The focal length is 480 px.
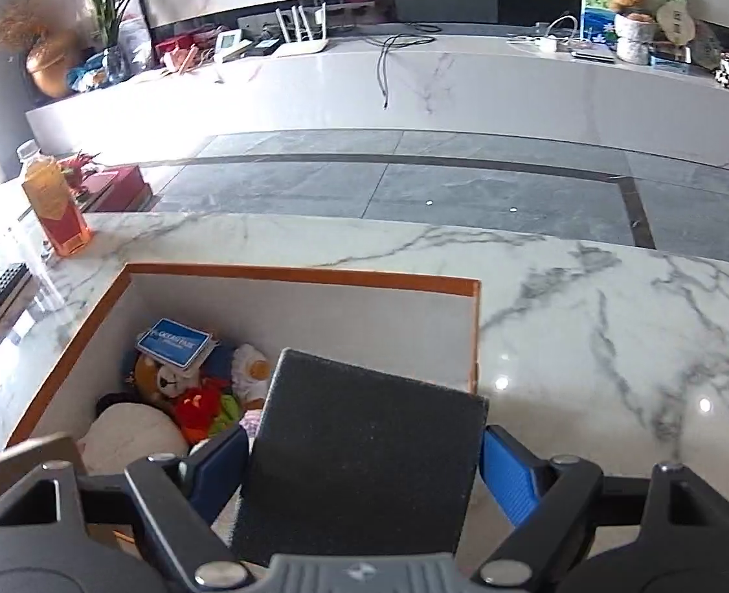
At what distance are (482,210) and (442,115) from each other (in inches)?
20.38

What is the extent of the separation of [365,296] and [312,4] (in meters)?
1.743

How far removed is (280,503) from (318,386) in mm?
34

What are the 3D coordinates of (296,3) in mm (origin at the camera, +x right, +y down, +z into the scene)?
(-269, -1165, 1666)

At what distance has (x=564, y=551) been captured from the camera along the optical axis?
6.5cm

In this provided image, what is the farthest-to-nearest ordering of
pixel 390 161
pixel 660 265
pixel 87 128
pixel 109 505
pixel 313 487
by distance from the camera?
pixel 87 128 > pixel 390 161 > pixel 660 265 > pixel 313 487 > pixel 109 505

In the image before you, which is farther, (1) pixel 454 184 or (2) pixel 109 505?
(1) pixel 454 184

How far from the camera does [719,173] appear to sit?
4.414 feet

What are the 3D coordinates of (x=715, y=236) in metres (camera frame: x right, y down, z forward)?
(1.000, -0.184, 1.115)

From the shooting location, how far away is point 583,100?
1.413m

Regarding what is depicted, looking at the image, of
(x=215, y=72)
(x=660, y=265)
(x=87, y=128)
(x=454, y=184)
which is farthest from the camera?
(x=87, y=128)

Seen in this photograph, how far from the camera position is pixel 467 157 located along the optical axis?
150.0 centimetres

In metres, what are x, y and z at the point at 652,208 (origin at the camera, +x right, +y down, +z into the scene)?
(0.837, -0.266, 1.225)

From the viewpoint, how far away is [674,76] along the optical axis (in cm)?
124.7

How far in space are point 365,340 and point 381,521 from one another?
0.262 m

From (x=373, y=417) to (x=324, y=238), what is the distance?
1.488 ft

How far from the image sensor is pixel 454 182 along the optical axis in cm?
139.7

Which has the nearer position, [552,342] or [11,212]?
[552,342]

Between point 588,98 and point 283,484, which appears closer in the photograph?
point 283,484

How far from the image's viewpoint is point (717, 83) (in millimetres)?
1219

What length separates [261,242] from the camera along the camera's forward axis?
1.908ft

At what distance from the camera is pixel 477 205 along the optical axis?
1.297 metres

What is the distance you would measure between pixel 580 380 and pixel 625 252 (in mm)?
201
